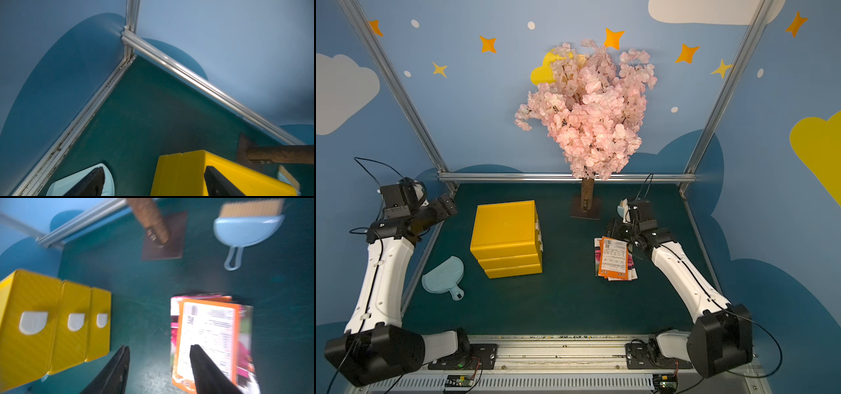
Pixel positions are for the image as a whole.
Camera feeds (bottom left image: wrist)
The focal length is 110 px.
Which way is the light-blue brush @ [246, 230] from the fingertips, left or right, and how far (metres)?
right 0.194 m
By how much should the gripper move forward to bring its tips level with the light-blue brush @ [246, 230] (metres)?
0.218 m
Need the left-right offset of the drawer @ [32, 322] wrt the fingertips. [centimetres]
left 22.5 cm
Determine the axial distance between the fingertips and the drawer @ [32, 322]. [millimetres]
87 mm
